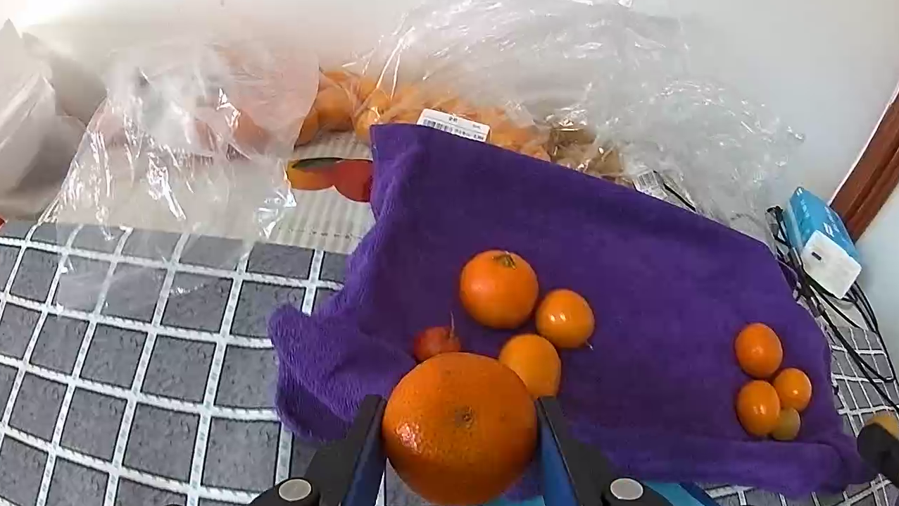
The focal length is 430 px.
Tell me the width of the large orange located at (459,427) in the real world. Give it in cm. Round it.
4cm

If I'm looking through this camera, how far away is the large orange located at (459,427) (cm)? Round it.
10cm

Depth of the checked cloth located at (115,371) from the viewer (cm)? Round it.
17cm

